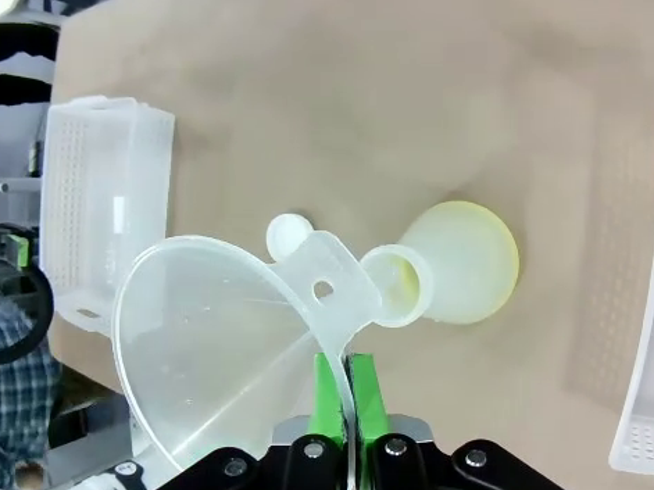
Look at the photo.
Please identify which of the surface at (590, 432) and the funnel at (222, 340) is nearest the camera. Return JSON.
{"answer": "funnel at (222, 340)"}

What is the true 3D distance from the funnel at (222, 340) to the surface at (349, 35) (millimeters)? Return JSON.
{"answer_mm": 372}

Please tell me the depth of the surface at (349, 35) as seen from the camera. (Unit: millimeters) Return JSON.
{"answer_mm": 468}

